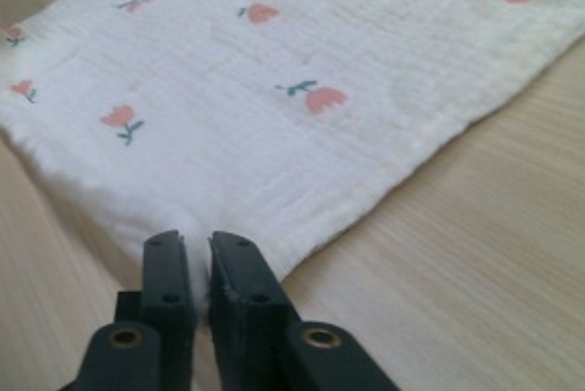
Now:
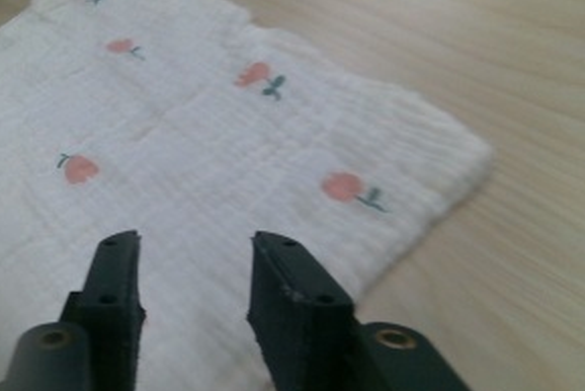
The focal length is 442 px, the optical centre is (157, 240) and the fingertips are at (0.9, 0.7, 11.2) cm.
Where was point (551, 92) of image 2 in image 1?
out of view
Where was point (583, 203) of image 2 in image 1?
out of view
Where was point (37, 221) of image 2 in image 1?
[231, 49]
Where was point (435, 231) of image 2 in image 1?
out of view
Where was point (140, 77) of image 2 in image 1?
out of view
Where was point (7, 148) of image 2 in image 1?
[188, 11]
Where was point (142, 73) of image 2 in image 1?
out of view
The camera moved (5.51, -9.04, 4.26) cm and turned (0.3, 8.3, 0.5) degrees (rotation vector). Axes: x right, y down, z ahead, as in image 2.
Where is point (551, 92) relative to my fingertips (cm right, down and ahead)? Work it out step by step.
Match in image 1: out of view, so can't triangulate
Depth by eye: about 18.3 cm
Right of the camera: about 16.5 cm
Down from the camera: about -6.2 cm
From the fingertips = (right, down, depth) - fingertips = (16.5, -6.2, 18.3) - (0.9, 0.7, 11.2) = (15.6, -6.9, 7.1) cm
Would closing now pinch that exact spot? no
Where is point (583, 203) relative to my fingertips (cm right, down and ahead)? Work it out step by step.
Match in image 1: out of view, so can't triangulate
Depth by eye: about 15.4 cm
Right of the camera: about 15.0 cm
Down from the camera: about -1.3 cm
From the fingertips = (right, down, depth) - fingertips = (15.0, -1.3, 15.4) - (0.9, 0.7, 11.2) = (14.1, -2.0, 4.2) cm
Would closing now pinch that exact spot? no
